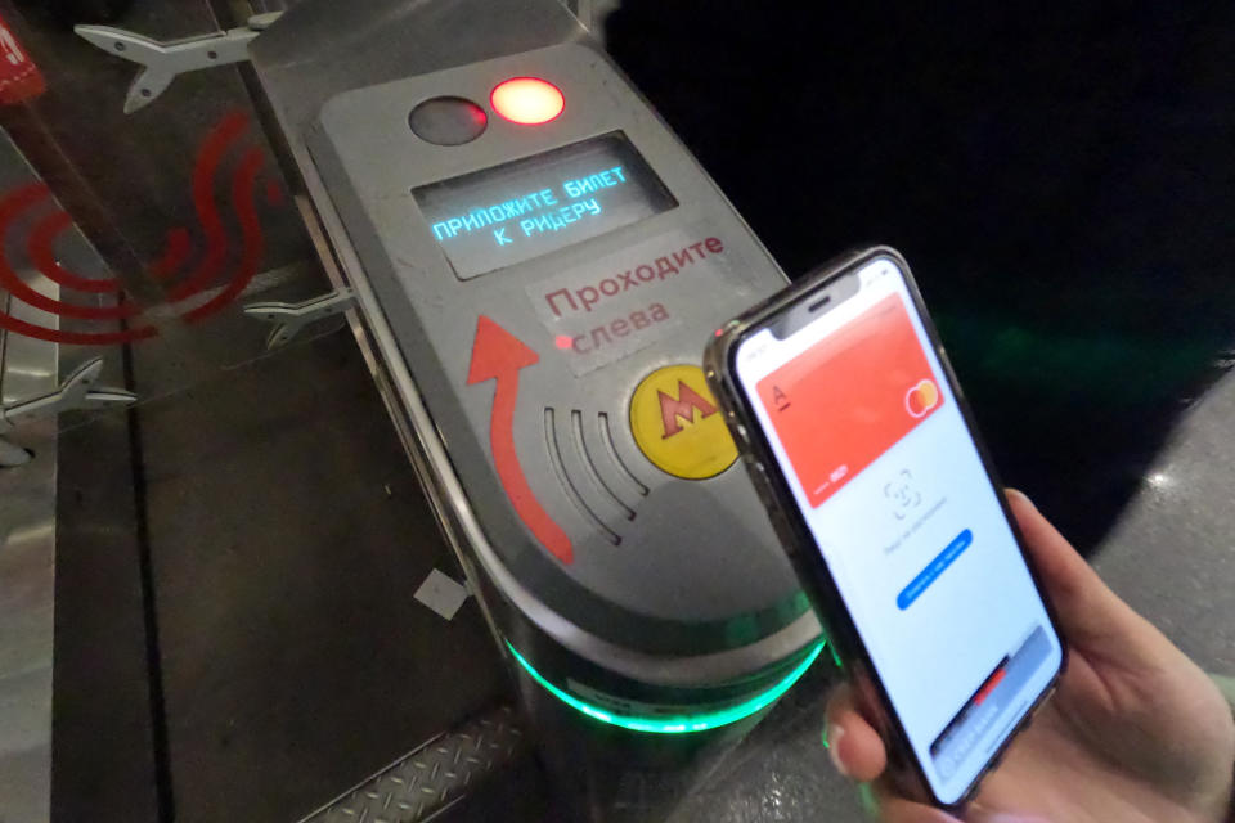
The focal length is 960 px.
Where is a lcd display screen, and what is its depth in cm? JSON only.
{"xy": [540, 202], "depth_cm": 61.7}
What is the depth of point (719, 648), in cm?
53.3
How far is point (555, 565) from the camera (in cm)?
51.4
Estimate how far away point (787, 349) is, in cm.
49.4
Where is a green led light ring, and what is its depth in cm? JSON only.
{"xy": [678, 720], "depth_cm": 60.7}
